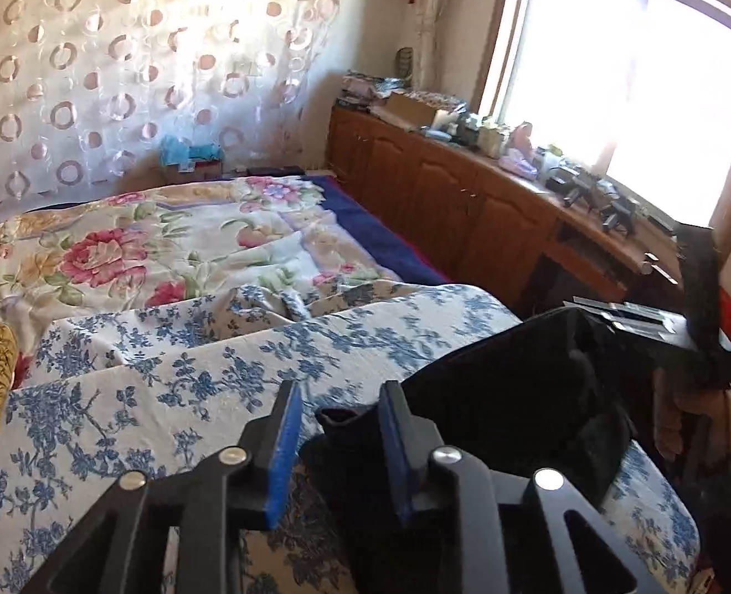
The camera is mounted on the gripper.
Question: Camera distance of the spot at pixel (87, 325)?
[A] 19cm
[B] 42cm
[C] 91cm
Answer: B

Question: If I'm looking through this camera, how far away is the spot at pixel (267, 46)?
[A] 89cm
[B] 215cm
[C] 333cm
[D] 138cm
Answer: D

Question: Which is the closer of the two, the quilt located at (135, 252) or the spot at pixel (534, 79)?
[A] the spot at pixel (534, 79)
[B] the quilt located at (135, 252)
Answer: B

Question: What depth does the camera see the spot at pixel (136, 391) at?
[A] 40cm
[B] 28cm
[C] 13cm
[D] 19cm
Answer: D

